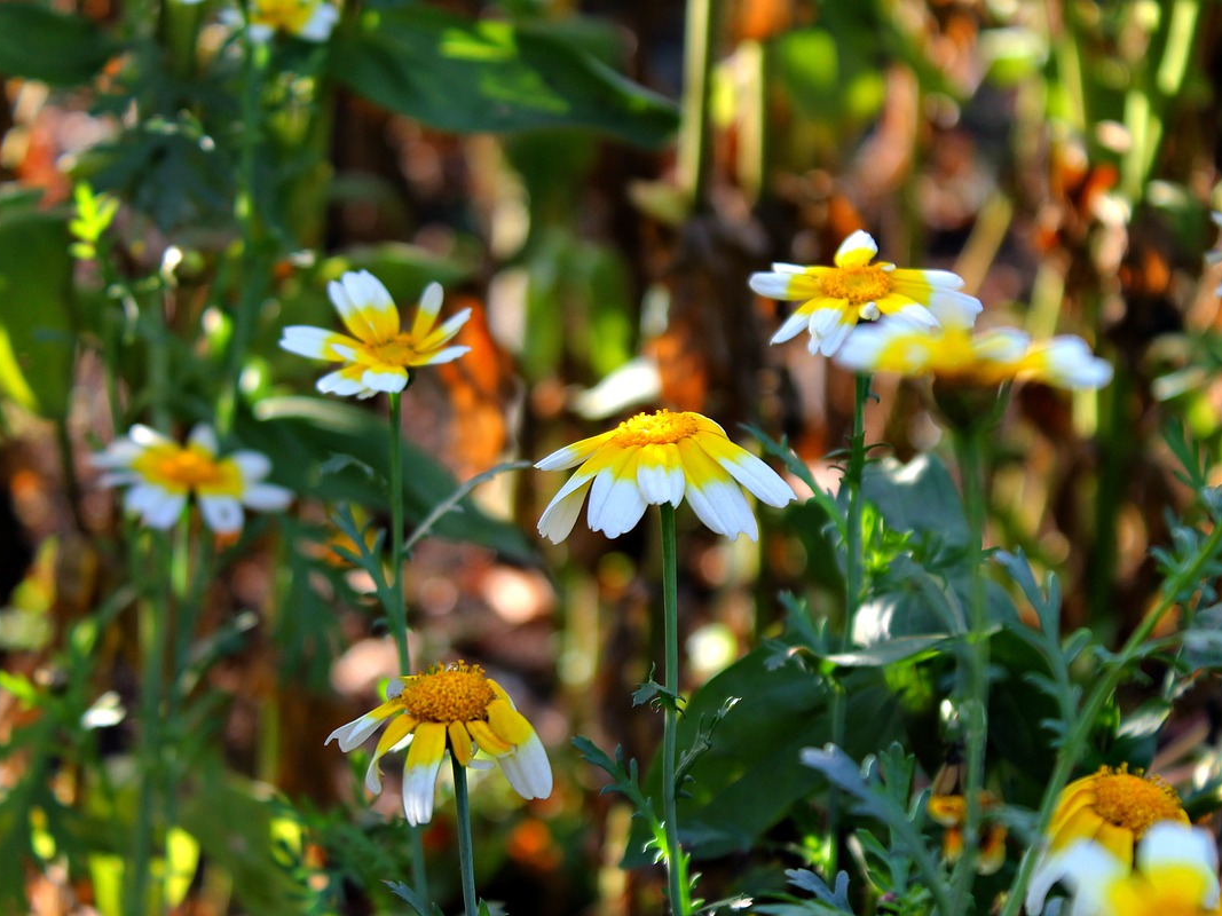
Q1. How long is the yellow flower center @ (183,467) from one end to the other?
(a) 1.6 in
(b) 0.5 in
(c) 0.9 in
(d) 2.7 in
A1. c

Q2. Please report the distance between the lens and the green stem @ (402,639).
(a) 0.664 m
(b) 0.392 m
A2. b

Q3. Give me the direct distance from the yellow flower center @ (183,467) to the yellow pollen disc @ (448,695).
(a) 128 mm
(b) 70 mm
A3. a

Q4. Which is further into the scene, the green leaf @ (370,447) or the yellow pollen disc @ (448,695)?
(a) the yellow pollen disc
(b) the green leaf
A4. b

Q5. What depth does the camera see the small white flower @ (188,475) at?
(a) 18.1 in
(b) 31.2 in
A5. a

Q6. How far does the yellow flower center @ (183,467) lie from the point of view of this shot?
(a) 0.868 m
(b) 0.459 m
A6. b

